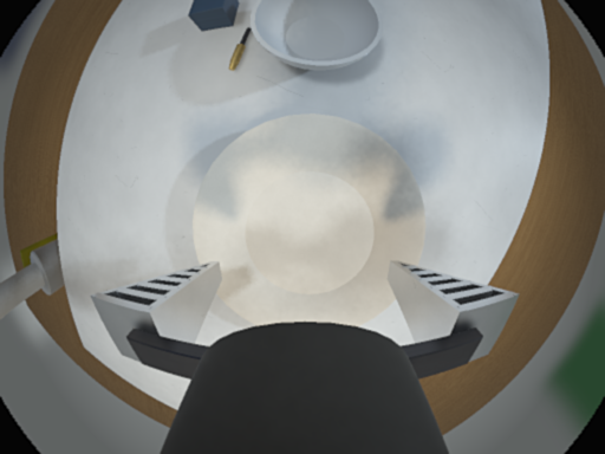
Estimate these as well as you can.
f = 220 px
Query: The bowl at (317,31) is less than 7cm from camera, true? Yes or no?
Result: No
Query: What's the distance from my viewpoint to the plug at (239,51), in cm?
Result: Depth: 11.5cm.
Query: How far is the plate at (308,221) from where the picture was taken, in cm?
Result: It's 15.3cm away.
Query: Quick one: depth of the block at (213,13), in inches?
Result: 3.6in from the camera.
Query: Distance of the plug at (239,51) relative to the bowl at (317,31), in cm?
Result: They're about 5.9cm apart.
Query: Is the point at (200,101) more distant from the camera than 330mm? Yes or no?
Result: No
